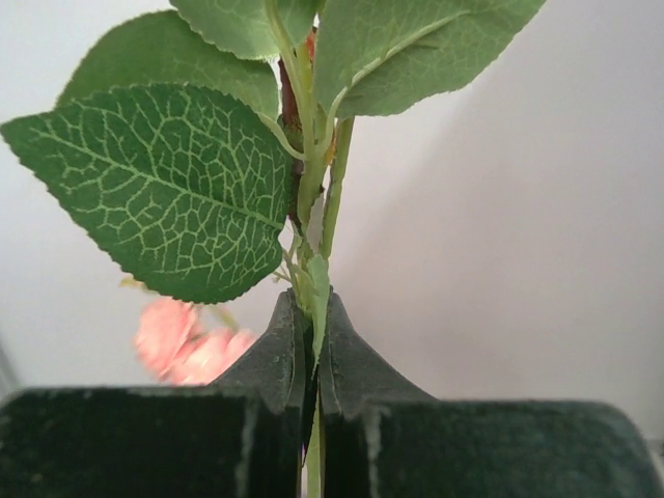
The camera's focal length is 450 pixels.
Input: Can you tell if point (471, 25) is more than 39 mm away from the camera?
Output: Yes
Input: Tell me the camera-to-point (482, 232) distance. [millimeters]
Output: That's 635 mm.
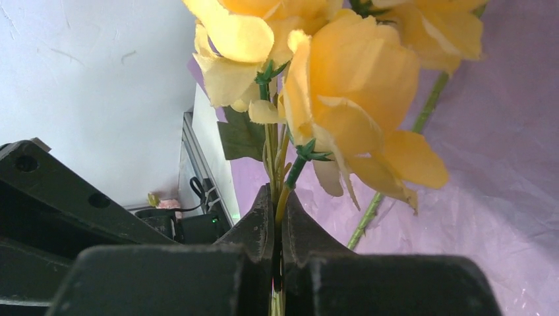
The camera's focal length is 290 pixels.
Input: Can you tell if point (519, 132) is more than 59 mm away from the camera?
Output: Yes
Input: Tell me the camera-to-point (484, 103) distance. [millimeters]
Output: That's 128 mm.
